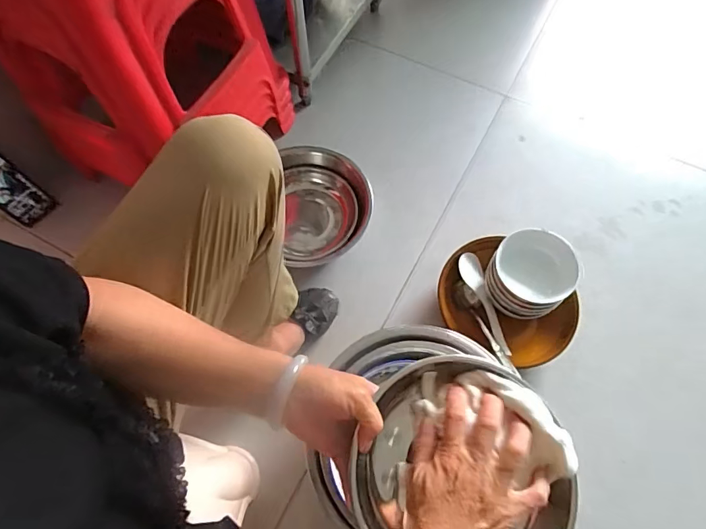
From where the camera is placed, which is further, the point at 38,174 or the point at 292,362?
the point at 38,174

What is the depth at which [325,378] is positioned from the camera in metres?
0.393

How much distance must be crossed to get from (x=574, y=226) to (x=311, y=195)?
54.6 centimetres

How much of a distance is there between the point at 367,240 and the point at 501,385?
57.1 cm

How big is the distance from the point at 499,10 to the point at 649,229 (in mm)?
756

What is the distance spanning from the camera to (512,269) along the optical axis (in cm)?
73.5

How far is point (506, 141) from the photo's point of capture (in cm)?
102.1

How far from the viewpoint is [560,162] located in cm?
96.9

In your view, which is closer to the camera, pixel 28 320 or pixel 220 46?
pixel 28 320

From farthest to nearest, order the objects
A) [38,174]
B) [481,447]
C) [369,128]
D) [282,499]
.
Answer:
[369,128], [38,174], [282,499], [481,447]

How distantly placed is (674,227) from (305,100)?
33.39 inches

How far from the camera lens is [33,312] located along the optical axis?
0.990ft

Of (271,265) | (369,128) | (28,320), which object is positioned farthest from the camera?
(369,128)

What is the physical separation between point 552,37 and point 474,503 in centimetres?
121.4

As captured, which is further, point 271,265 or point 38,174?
point 38,174

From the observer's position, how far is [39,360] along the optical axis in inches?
11.16

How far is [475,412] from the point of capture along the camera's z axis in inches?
16.59

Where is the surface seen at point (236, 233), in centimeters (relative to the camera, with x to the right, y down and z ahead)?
(-12.1, -3.3, 45.8)

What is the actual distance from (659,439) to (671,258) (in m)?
0.357

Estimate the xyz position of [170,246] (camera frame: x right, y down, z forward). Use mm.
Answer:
(-196, -19, 472)

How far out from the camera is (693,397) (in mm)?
769

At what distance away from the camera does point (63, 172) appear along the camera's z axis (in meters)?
0.931

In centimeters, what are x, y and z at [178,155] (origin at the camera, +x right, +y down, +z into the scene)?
(-18.5, -11.5, 46.5)
